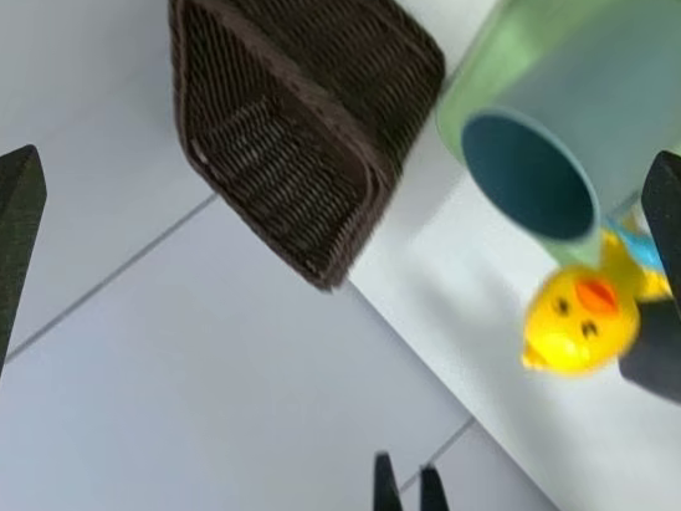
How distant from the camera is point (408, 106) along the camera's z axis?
49.7 cm

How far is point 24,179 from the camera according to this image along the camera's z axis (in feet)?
0.353

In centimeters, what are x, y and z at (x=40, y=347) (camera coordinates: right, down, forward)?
(-33.7, 10.3, 88.4)

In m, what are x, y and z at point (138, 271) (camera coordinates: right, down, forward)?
(-0.238, 0.019, 0.934)

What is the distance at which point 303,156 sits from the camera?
747mm

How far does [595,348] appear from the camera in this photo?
1.321ft

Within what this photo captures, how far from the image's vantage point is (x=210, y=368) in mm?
922

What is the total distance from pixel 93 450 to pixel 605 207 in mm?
699

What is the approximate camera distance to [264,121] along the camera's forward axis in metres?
0.750

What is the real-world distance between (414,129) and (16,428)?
592 millimetres

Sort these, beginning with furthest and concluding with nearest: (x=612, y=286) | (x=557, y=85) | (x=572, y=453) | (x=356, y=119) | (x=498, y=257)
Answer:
1. (x=572, y=453)
2. (x=498, y=257)
3. (x=356, y=119)
4. (x=612, y=286)
5. (x=557, y=85)

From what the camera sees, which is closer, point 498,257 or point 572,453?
point 498,257

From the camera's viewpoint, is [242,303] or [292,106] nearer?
[292,106]

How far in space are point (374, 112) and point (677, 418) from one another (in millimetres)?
318

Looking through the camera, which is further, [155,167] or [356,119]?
[155,167]

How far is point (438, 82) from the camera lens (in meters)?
0.524

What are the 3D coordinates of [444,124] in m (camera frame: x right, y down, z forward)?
(0.070, -0.090, 0.559)

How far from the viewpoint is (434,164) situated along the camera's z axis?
2.067 ft

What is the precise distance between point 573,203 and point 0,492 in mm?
714

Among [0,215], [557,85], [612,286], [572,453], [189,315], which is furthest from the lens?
[189,315]

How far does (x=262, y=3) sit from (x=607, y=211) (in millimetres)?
261

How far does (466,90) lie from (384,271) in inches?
14.03

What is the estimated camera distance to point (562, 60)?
33.7cm
